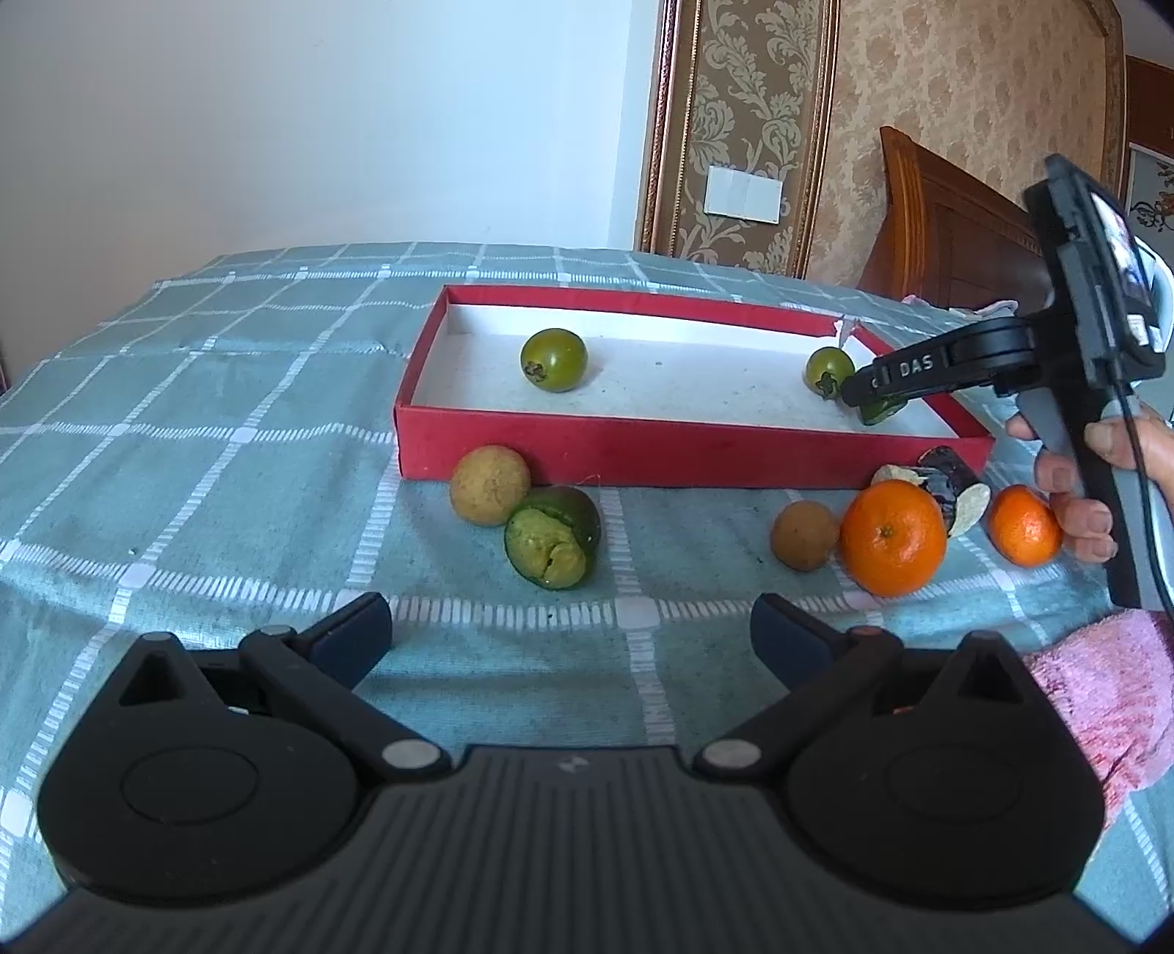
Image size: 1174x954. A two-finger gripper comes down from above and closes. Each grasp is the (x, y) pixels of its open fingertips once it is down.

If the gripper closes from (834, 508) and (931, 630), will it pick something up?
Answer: Yes

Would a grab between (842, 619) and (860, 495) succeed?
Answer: No

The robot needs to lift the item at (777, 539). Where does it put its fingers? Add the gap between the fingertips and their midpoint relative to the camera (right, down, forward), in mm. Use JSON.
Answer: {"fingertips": [[760, 516], [939, 578]], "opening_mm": 80, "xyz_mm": [109, 32, 189]}

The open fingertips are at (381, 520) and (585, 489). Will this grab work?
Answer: No

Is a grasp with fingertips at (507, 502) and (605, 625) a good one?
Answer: No

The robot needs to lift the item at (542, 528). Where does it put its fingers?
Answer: [[434, 566], [654, 531]]

